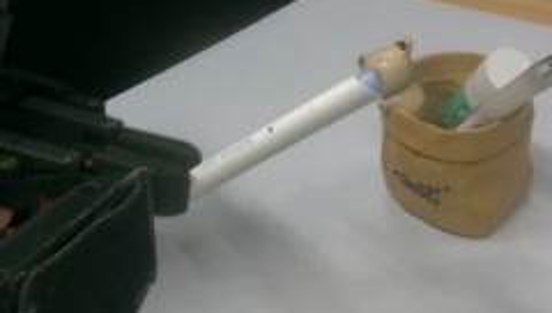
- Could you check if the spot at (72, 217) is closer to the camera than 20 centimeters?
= yep
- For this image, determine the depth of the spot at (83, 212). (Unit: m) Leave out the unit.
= 0.075
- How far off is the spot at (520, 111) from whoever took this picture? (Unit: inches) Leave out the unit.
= 8.6
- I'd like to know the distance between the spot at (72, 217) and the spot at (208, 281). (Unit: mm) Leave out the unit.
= 236
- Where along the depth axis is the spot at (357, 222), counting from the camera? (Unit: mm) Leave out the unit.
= 300
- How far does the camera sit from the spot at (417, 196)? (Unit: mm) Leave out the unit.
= 266
